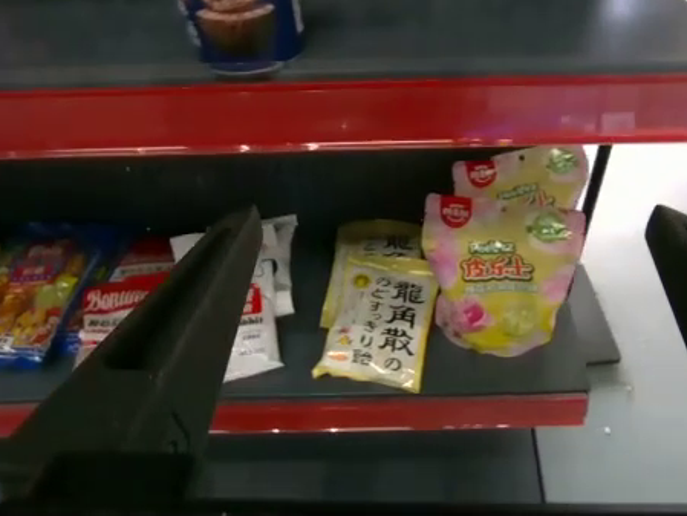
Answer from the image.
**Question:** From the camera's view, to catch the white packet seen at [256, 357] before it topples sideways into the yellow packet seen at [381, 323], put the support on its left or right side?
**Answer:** Right

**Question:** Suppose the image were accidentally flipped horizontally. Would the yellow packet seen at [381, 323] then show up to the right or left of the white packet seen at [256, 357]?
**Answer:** Left

